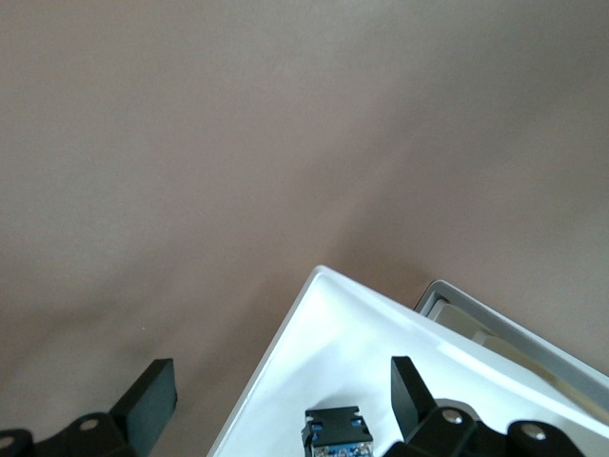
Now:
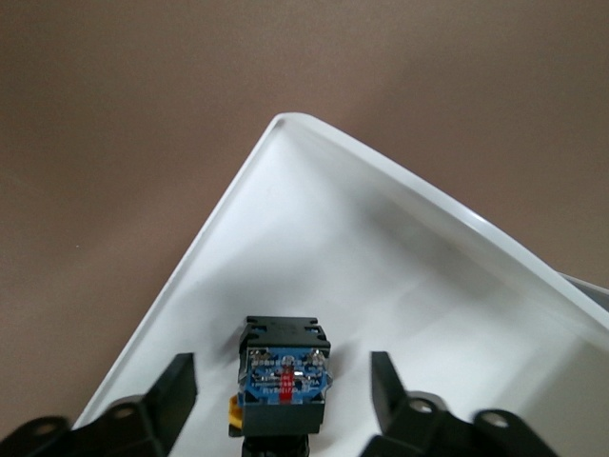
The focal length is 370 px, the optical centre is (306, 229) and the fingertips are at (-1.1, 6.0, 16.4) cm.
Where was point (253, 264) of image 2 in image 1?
[306, 375]
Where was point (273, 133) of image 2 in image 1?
[315, 281]
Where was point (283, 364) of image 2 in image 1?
[339, 454]
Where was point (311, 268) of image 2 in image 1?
[350, 369]
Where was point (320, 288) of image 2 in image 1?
[358, 383]
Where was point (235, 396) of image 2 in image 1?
out of view
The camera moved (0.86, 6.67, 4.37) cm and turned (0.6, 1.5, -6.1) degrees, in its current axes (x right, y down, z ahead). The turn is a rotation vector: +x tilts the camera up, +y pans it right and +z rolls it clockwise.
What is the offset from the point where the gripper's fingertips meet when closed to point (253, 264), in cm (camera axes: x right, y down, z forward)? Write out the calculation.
In image 1: (306, 375)
Lens distortion: small
Corrected for the turn = (306, 375) rotated by (-0.6, -1.5, 6.1) degrees = (281, 378)
Disparity in y = 378 - 264 = 114 px
Pixels from centre = 378 - 229 = 149 px
Depth = (focal length * move down - pixels from centre * move ahead) / disparity = (370 * 6.67 - 149 * 4.37) / 114 = (2467.9 - 651.13) / 114 = 1816.77 / 114 = 15.9 cm
Right of the camera = (x - centre x) * depth / focal length = (253 - 306) * 15.9 / 370 = -2.3 cm
Down from the camera = (y - centre y) * depth / focal length = (264 - 229) * 15.9 / 370 = 1.5 cm
Offset = (right, down, depth) - fingertips = (-2.3, 1.5, 15.9) - (-1.1, 6.0, 16.4) = (-1.2, -4.5, -0.5) cm
Between the fingers? no
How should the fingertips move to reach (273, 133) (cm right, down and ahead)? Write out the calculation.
In image 1: (315, 281)
Lens distortion: small
Corrected for the turn = (315, 281) rotated by (-0.6, -1.5, 6.1) degrees = (300, 285)
Disparity in y = 285 - 133 = 152 px
Pixels from centre = 285 - 229 = 56 px
Depth = (focal length * move down - pixels from centre * move ahead) / disparity = (370 * 6.67 - 56 * 4.37) / 152 = (2467.9 - 244.72) / 152 = 2223.18 / 152 = 14.6 cm
Right of the camera = (x - centre x) * depth / focal length = (273 - 306) * 14.6 / 370 = -1.3 cm
Down from the camera = (y - centre y) * depth / focal length = (133 - 229) * 14.6 / 370 = -3.8 cm
Offset = (right, down, depth) - fingertips = (-1.3, -3.8, 14.6) - (-1.1, 6.0, 16.4) = (-0.2, -9.8, -1.8) cm
Between the fingers? no
